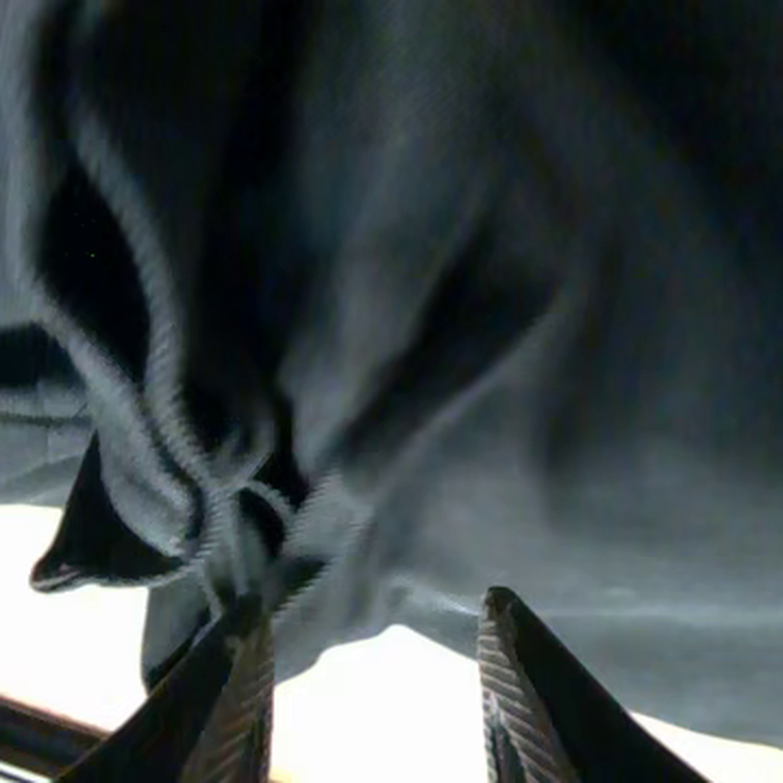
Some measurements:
Determine if the garment at (540, 296) is positioned left of the end effector. True or false?
Answer: False.
